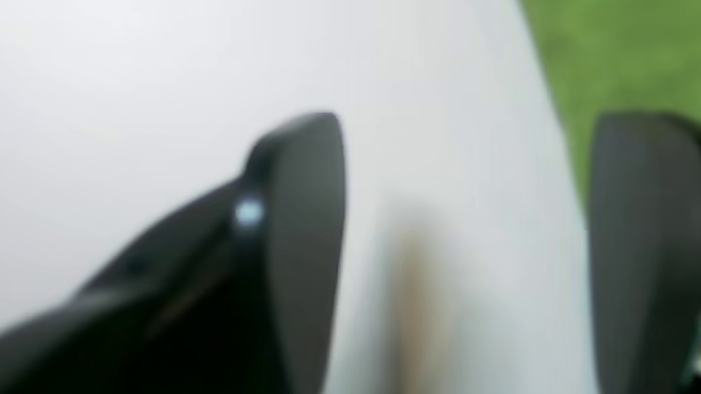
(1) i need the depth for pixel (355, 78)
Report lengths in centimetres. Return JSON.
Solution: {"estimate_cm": 14.0}
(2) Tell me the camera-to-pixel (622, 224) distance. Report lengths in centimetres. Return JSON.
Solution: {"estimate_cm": 9.3}
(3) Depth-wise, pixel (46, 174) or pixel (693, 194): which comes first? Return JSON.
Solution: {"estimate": "pixel (693, 194)"}
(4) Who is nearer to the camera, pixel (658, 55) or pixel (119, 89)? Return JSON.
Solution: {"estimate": "pixel (658, 55)"}
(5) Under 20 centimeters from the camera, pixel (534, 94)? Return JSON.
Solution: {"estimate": true}
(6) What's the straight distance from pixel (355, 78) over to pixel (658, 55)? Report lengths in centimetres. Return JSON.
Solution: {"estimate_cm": 5.6}
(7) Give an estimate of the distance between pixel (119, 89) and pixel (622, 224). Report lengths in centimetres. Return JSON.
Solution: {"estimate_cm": 9.4}
